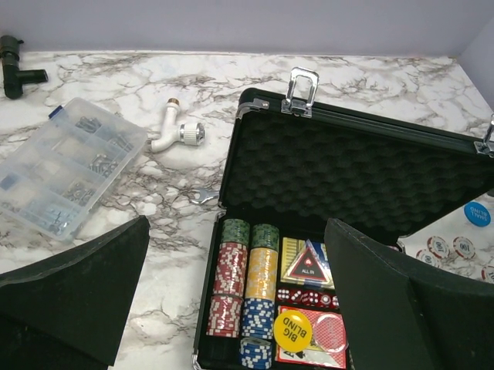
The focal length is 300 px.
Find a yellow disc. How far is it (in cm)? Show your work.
Location: (292, 324)
Opposite edges: (293, 310), (293, 351)
Size in the image = 351 - 310 = 41 px
Real size ~ 4.9 cm
Depth = focal length * real size / size in the image = 300 * 4.9 / 41 = 35.9 cm
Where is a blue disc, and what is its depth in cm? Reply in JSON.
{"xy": [477, 213], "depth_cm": 56.6}
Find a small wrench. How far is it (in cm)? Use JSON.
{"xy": [206, 194], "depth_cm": 48.6}
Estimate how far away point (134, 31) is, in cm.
57.9
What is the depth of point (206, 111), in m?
0.569
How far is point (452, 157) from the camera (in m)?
0.310
